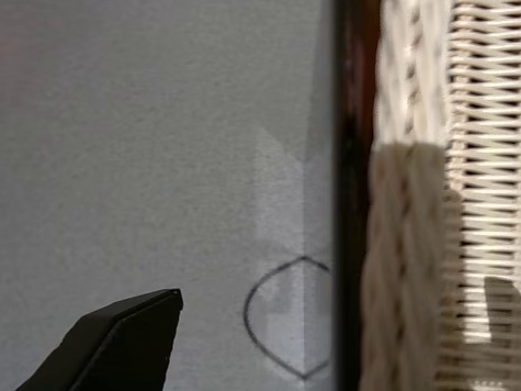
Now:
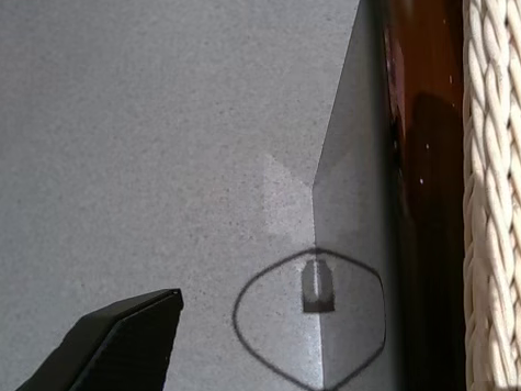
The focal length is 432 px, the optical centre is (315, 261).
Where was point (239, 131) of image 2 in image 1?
[234, 103]
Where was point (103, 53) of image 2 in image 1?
[103, 20]
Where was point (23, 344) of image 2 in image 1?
[12, 307]
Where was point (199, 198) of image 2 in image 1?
[190, 169]
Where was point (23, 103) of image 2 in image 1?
[22, 69]
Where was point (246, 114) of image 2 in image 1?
[241, 87]
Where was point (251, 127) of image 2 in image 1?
[246, 100]
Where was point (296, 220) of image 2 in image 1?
[286, 195]
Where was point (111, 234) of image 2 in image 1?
[102, 202]
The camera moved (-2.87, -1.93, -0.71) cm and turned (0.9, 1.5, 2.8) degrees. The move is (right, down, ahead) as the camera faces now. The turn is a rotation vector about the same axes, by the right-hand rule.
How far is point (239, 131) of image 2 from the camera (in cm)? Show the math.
Same point in image 1: (234, 103)
Lens distortion: small
With the camera's turn undone = (234, 103) rotated by (-0.9, -1.5, -2.8) degrees = (215, 114)
Shift in x = 215 - 239 = -24 px
Pixels from centre = 215 - 315 = -100 px
Depth = (focal length × move right - pixels from centre × move ahead) / shift = (432 × (-2.87) - (-100) × (-0.71)) / (-24) = (-1239.84 - 71) / (-24) = -1310.84 / (-24) = 54.6 cm
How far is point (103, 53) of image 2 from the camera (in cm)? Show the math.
Same point in image 1: (103, 20)
Lens distortion: small
With the camera's turn undone = (103, 20) rotated by (-0.9, -1.5, -2.8) degrees = (79, 37)
Shift in x = 79 - 103 = -24 px
Pixels from centre = 79 - 315 = -236 px
Depth = (focal length × move right - pixels from centre × move ahead) / shift = (432 × (-2.87) - (-236) × (-0.71)) / (-24) = (-1239.84 - 167.56) / (-24) = -1407.4 / (-24) = 58.6 cm
